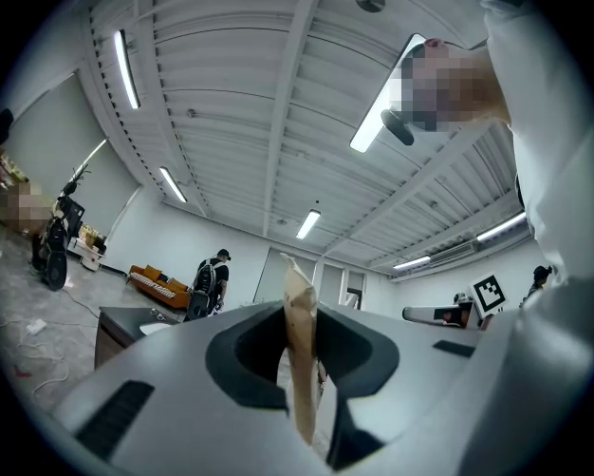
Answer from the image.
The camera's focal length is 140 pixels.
The distance between the lens and the spot at pixel (247, 179) is 2.43 metres.
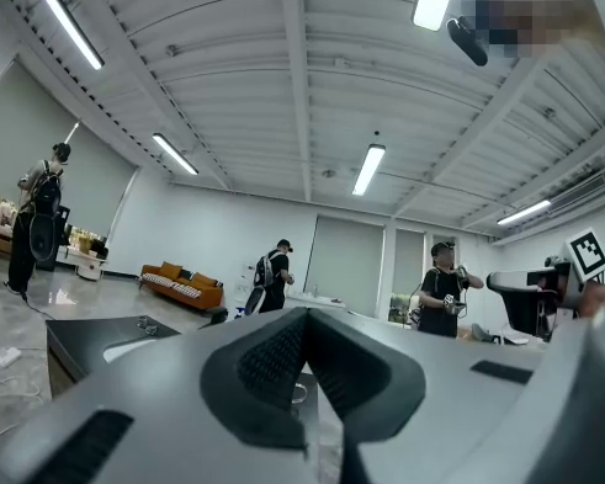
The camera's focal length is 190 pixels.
The distance between the lens and the spot at pixel (307, 56) is 1.16 metres.
